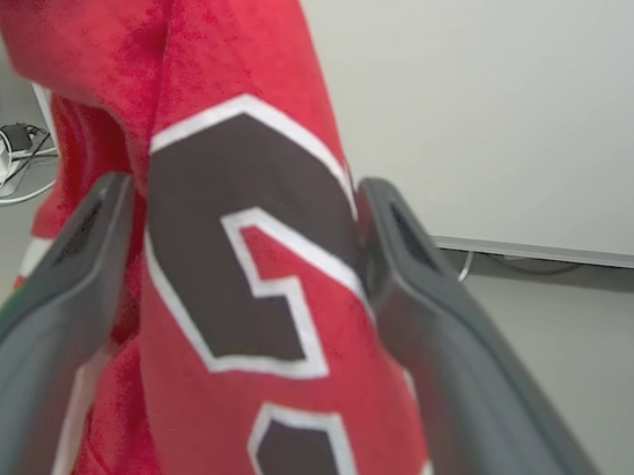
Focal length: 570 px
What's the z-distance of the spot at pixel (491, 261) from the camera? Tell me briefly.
Around 86.7cm.
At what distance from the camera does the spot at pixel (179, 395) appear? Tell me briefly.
The spot at pixel (179, 395) sits about 9.8cm away.
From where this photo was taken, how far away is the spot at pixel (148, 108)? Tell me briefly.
Roughly 8.7cm from the viewpoint.
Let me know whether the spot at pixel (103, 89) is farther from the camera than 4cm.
Yes
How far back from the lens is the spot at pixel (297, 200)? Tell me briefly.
The spot at pixel (297, 200) sits about 8.8cm away.
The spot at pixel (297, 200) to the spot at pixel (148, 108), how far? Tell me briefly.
My estimate is 2.8cm.
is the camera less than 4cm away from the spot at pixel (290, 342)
No
